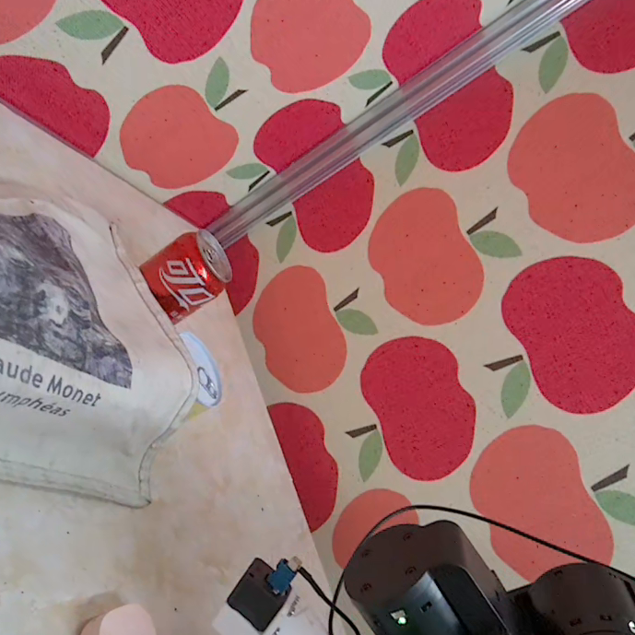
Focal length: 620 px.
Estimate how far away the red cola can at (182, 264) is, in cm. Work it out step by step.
True size ~ 6.2 cm
Edges: (169, 244), (207, 302)
Size in pixels = sqrt((207 - 169)**2 + (302 - 244)**2) = 69 px
Distance = focal length * true size / size in pixels = 620 * 6.2 / 69 = 55.7 cm
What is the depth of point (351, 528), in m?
0.872
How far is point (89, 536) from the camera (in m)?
0.469
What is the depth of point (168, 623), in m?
0.503
